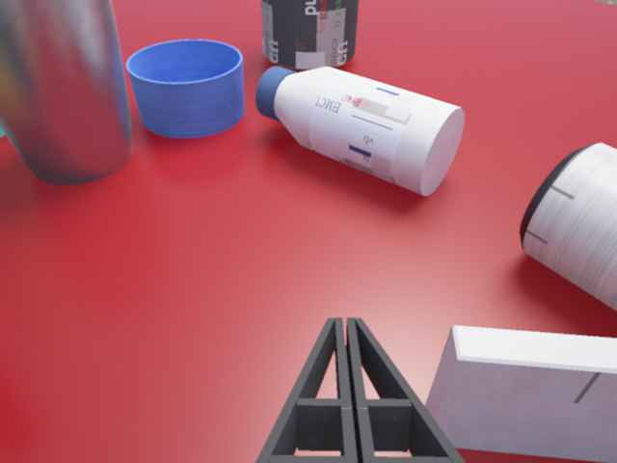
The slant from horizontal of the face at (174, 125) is 88°.
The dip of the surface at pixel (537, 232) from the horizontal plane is 88°.
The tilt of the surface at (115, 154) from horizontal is 81°.
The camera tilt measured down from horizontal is 41°.
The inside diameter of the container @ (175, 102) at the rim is 7 cm.
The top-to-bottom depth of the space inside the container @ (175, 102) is 3 cm.
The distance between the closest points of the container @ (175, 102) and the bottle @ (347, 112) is 2 cm.
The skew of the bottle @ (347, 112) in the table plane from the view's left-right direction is 37°.
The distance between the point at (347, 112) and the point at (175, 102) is 10 cm.
